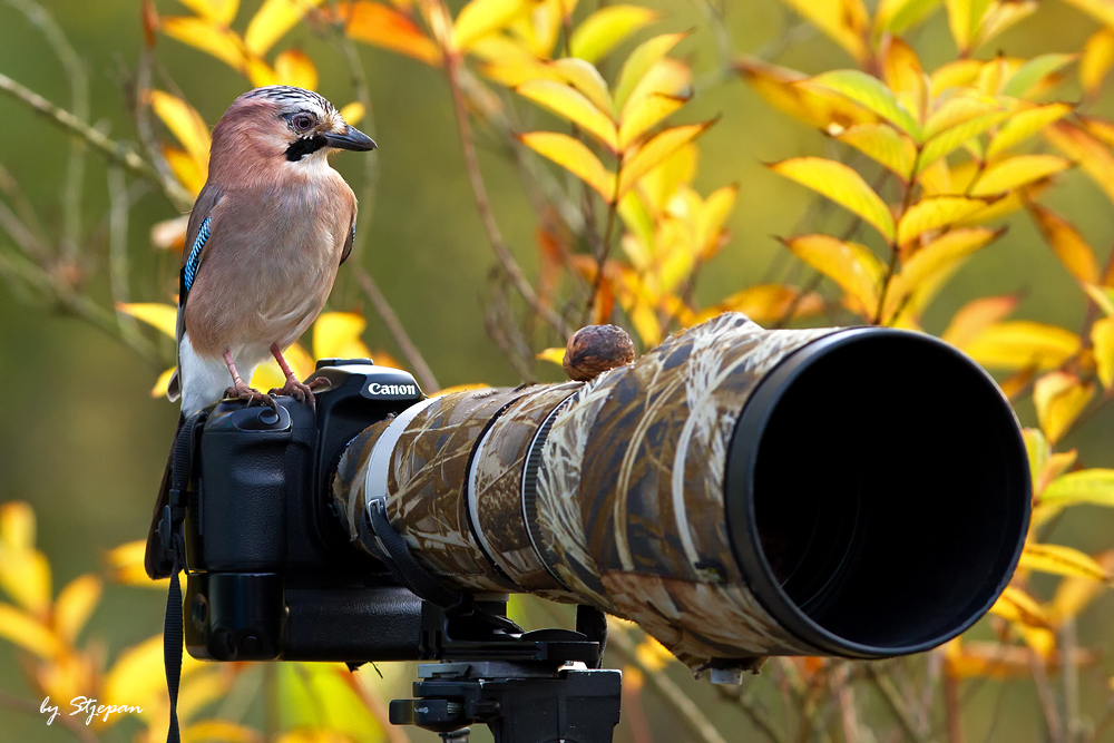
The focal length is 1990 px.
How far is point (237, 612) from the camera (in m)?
1.03
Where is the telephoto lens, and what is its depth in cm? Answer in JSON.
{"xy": [722, 491], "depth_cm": 78.1}
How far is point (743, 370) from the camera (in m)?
0.80
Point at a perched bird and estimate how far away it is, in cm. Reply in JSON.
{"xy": [259, 253], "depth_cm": 118.5}
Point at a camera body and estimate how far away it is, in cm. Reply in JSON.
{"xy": [291, 533], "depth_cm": 105.5}
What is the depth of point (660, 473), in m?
0.81
